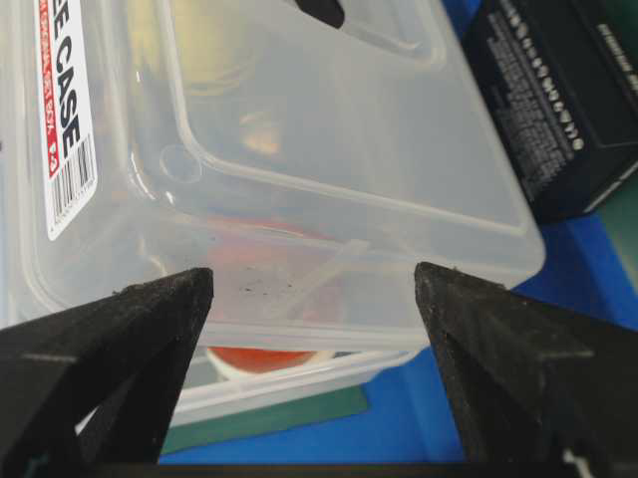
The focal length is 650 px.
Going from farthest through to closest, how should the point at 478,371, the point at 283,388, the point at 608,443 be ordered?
1. the point at 283,388
2. the point at 478,371
3. the point at 608,443

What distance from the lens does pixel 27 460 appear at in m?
0.08

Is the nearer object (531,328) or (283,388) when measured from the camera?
(531,328)

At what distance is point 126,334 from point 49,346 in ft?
0.04

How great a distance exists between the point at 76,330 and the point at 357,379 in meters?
0.26

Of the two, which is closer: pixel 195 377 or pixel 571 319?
pixel 571 319

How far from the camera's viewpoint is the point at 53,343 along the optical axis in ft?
0.31

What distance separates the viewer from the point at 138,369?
0.11 metres

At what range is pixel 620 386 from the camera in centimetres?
8.0

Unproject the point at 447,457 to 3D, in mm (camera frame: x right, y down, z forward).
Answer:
(71, 112, 347)

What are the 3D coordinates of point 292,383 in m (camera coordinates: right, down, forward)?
(-0.011, 0.064, 0.307)

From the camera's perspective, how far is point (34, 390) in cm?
8.1

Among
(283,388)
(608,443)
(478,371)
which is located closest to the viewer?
(608,443)

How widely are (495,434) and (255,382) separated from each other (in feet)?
0.65

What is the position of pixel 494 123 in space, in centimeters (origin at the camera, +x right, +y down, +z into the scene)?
(11.8, -8.2, 42.6)

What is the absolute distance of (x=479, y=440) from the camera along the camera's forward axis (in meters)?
0.12

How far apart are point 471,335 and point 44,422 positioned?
71 mm

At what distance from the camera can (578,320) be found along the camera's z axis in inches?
4.08

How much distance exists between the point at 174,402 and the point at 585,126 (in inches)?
11.51

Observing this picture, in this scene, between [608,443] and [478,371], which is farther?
[478,371]

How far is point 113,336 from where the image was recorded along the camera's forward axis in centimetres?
10.0

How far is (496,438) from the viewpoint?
0.383 feet
